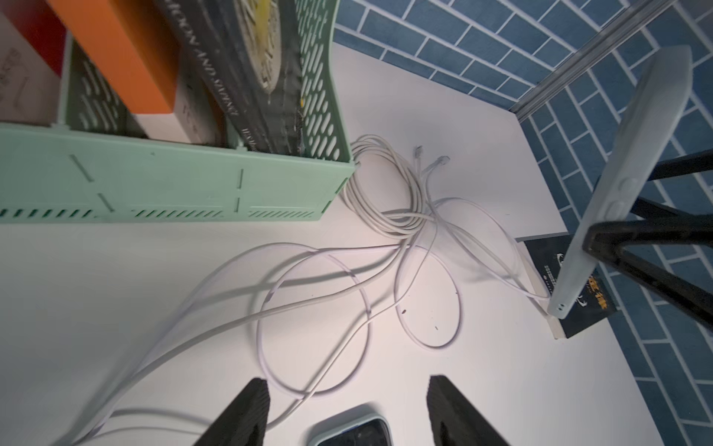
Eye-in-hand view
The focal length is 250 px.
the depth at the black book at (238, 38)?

Maybe 111 millimeters.

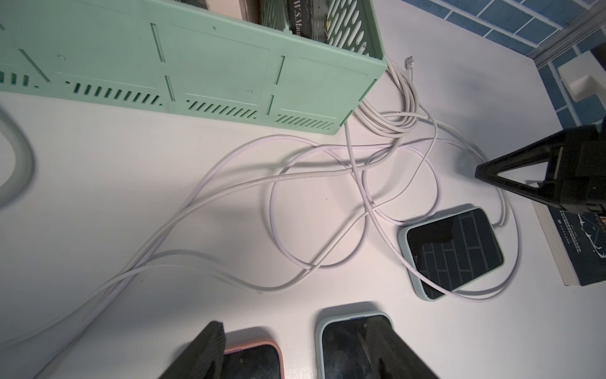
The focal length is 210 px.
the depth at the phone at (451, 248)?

Maybe 241 millimeters.

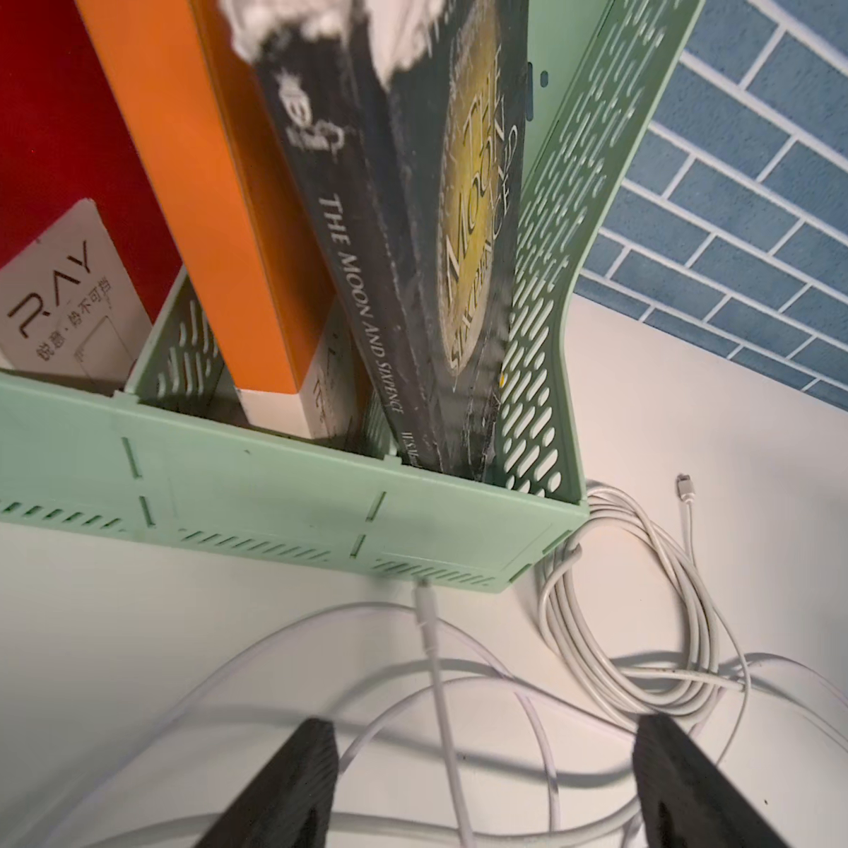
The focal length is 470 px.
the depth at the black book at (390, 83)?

Maybe 72 millimeters.

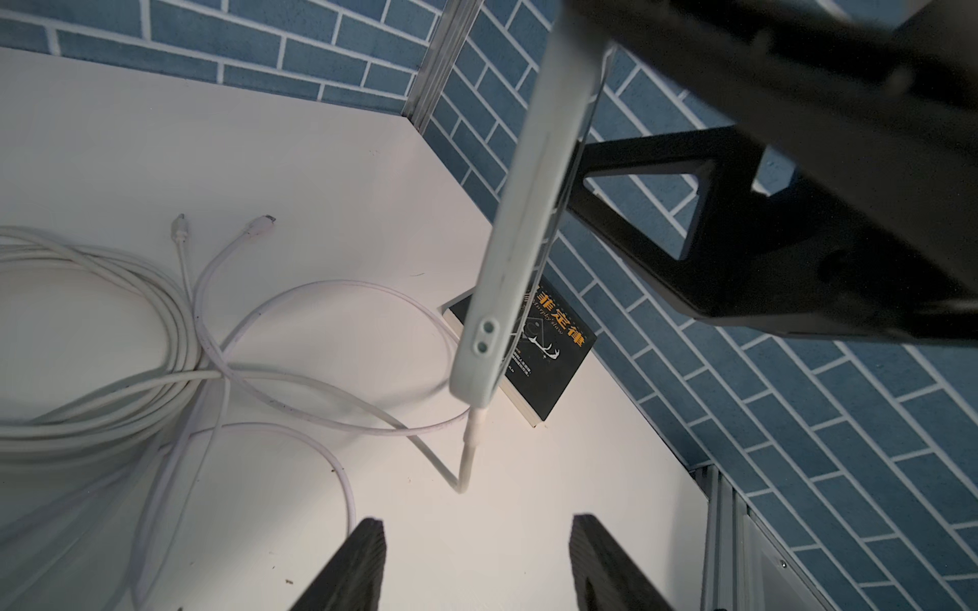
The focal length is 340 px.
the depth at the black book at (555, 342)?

Maybe 423 millimeters.

